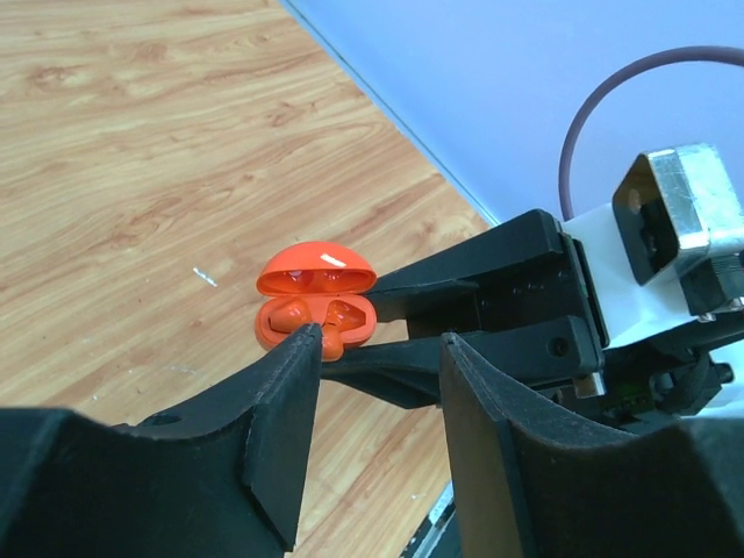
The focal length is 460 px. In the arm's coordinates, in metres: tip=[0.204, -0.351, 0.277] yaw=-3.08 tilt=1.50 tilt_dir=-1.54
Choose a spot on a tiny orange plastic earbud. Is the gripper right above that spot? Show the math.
Tiny orange plastic earbud: pixel (293, 314)
Where the gripper would land: (227, 485)
Offset right in the image ≈ -0.022 m, after correcting for the viewing angle (in raw pixels, the point is right of the landing spot)
Offset up in the image ≈ 0.019 m
Image right, in the arm's axes = (cos(yaw), sin(yaw)) = (cos(-3.08), sin(-3.08)) = (-0.998, -0.062)
Image up, in the arm's axes = (-sin(yaw), cos(yaw)) = (0.062, -0.998)
Move = offset right * image right + offset up * image up = -0.022 * (-0.998, -0.062) + 0.019 * (0.062, -0.998) = (0.023, -0.018) m
New position = tip + move = (0.204, -0.351) + (0.023, -0.018) = (0.227, -0.369) m
Length of the move = sqrt(0.023^2 + (-0.018)^2) = 0.029 m
Lined up (within 0.02 m)? 0.029 >= 0.02, so no
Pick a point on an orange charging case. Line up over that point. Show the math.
Orange charging case: pixel (323, 273)
Where the gripper would land: (227, 485)
Offset right in the image ≈ -0.014 m, after correcting for the viewing angle (in raw pixels, the point is right of the landing spot)
Offset up in the image ≈ 0.035 m
Image right, in the arm's axes = (cos(yaw), sin(yaw)) = (cos(-3.08), sin(-3.08)) = (-0.998, -0.062)
Image up, in the arm's axes = (-sin(yaw), cos(yaw)) = (0.062, -0.998)
Move = offset right * image right + offset up * image up = -0.014 * (-0.998, -0.062) + 0.035 * (0.062, -0.998) = (0.016, -0.034) m
New position = tip + move = (0.204, -0.351) + (0.016, -0.034) = (0.220, -0.385) m
Length of the move = sqrt(0.016^2 + (-0.034)^2) = 0.038 m
Lined up already (within 0.02 m)? 0.038 >= 0.02, so no
